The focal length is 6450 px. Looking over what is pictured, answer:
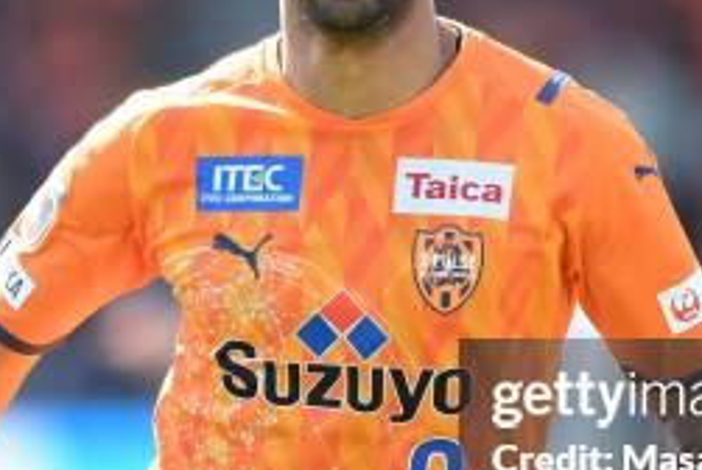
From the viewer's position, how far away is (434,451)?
11658mm

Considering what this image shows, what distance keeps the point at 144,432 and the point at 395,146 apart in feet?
62.2

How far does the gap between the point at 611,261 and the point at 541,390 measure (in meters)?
0.32

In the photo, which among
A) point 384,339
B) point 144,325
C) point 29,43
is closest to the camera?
point 384,339

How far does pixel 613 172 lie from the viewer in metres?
11.7

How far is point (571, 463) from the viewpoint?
635 inches

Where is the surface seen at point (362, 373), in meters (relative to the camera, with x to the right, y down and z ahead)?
(0.02, 0.25, 11.65)

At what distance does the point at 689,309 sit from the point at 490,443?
1.45 feet

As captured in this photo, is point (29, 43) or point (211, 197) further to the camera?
point (29, 43)

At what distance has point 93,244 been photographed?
12.1 m

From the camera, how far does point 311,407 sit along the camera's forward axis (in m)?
11.7

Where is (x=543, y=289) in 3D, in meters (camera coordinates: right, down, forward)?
(0.35, 0.10, 11.80)

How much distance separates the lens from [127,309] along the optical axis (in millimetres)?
33930

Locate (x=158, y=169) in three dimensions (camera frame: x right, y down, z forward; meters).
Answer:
(-0.36, -0.12, 11.97)

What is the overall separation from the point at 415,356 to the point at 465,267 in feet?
0.61

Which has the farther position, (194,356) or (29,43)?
(29,43)

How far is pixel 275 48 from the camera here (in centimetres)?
1218

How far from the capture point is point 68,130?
3624cm

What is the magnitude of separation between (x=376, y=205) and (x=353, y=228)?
0.20ft

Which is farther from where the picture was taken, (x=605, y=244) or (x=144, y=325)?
(x=144, y=325)

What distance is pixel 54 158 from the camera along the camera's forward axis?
3624cm

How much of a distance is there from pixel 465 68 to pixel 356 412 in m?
0.77

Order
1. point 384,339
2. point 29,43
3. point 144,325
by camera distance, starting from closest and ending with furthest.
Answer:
point 384,339
point 144,325
point 29,43
